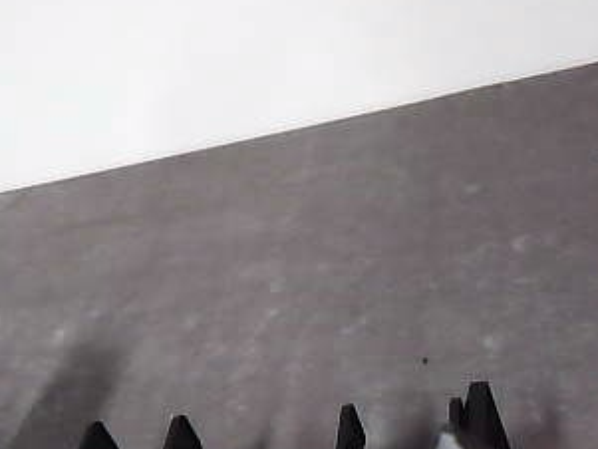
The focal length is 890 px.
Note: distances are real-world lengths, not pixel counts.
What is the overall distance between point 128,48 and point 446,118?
0.280 meters

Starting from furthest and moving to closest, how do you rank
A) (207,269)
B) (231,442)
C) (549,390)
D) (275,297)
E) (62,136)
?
(62,136) > (207,269) > (275,297) > (231,442) > (549,390)

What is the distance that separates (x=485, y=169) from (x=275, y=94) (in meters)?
0.213

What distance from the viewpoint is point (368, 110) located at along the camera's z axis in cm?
79.8

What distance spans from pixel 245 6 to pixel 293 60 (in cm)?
6.1

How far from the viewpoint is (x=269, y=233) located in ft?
2.314

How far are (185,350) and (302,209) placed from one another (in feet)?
0.510

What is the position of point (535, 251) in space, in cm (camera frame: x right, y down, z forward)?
(15.0, 1.8, 59.6)

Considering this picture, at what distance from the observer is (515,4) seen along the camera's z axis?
722 millimetres

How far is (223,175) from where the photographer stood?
31.22 inches

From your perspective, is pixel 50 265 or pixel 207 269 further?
pixel 50 265

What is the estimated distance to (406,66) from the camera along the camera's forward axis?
0.767 metres

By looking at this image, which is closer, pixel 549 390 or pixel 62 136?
pixel 549 390

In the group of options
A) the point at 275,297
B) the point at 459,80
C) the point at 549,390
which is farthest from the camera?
the point at 459,80

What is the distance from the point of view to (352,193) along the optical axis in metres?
0.709

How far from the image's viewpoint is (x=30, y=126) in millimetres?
859

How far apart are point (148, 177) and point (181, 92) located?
0.087 m

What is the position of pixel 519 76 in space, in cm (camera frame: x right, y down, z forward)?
(17.6, -11.9, 76.0)

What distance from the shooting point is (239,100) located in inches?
31.80

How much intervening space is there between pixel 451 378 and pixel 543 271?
97mm

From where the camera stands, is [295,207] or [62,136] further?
[62,136]

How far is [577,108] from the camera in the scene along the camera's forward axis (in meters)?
0.700

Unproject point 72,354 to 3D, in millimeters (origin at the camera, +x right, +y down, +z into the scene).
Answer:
(-172, 99, 666)
